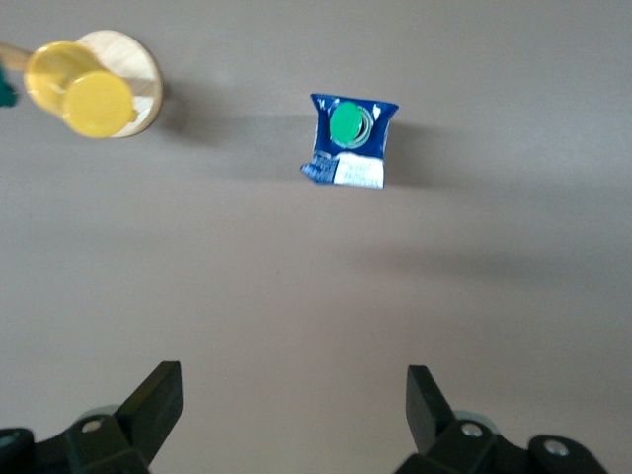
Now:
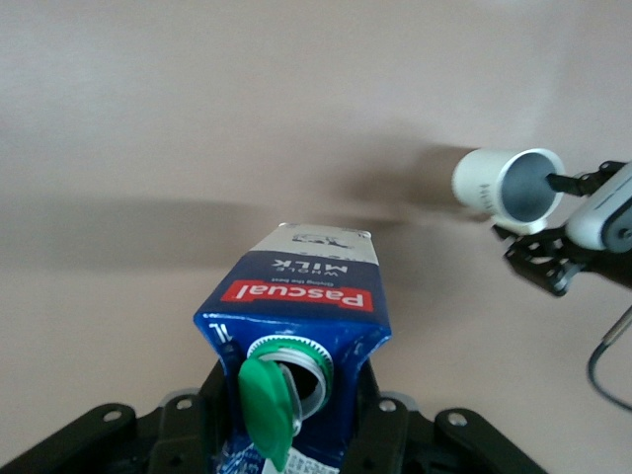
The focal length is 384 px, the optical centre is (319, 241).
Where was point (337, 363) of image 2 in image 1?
moved
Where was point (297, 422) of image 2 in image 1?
moved
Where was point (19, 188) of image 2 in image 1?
[400, 240]
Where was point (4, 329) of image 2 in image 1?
[375, 352]
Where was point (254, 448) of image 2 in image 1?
moved
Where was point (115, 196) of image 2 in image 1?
[472, 242]
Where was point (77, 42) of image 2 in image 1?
[457, 121]
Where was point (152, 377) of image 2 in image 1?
[485, 399]
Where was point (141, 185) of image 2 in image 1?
[496, 231]
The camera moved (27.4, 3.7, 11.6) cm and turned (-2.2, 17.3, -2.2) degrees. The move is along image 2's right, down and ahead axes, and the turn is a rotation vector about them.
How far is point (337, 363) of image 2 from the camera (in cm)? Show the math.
Match in image 1: it moved, so can't triangulate
Depth ≈ 12.9 cm
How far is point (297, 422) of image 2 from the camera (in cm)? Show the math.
Match in image 1: it moved, so can't triangulate
Depth ≈ 12.0 cm
